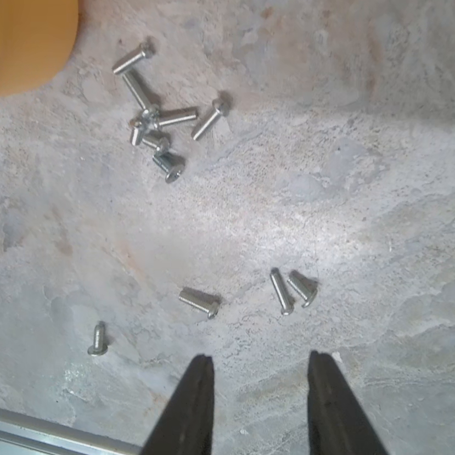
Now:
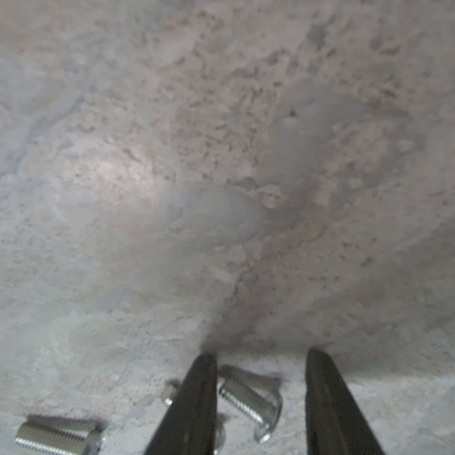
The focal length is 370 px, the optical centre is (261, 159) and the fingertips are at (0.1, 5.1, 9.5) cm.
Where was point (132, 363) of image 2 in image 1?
[246, 260]
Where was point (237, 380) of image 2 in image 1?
[296, 279]
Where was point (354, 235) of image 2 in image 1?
[359, 205]
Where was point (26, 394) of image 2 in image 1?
[188, 273]
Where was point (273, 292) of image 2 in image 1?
[320, 229]
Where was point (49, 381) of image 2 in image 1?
[203, 266]
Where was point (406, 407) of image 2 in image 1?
[380, 312]
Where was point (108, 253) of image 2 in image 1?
[252, 199]
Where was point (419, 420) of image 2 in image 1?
[387, 323]
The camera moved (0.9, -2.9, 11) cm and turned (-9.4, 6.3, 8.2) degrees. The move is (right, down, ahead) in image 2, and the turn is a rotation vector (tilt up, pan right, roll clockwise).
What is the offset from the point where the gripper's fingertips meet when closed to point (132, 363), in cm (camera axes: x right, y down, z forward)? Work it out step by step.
Same point in image 1: (246, 260)
Lens distortion: small
Corrected for the turn = (246, 260) rotated by (9.4, -6.3, -8.2) degrees = (216, 202)
Shift in y = 202 − 363 = -161 px
Pixels from centre = 202 − 159 = 43 px
Depth = (focal length × move down − pixels from centre × move ahead) ÷ shift = (370 × (-2.9) − 43 × 11) ÷ (-161) = (-1073 − 473) ÷ (-161) = -1546 ÷ (-161) = 9.6 cm
Right of the camera ≈ -3.3 cm
Down from the camera ≈ 4.9 cm
Offset = (right, down, depth) − fingertips = (-3.3, 4.9, 9.6) − (0.1, 5.1, 9.5) = (-3.4, -0.2, 0.1) cm
Between the fingers? maybe
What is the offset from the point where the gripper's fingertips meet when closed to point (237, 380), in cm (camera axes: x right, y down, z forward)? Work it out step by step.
Same point in image 1: (296, 279)
Lens distortion: small
Corrected for the turn = (296, 279) rotated by (9.4, -6.3, -8.2) degrees = (267, 211)
Shift in y = 211 − 380 = -169 px
Pixels from centre = 211 − 159 = 52 px
Depth = (focal length × move down − pixels from centre × move ahead) ÷ shift = (370 × (-2.9) − 52 × 11) ÷ (-169) = (-1073 − 572) ÷ (-169) = -1645 ÷ (-169) = 9.7 cm
Right of the camera ≈ -0.6 cm
Down from the camera ≈ 5.4 cm
Offset = (right, down, depth) − fingertips = (-0.6, 5.4, 9.7) − (0.1, 5.1, 9.5) = (-0.7, 0.3, 0.2) cm
Between the fingers? yes
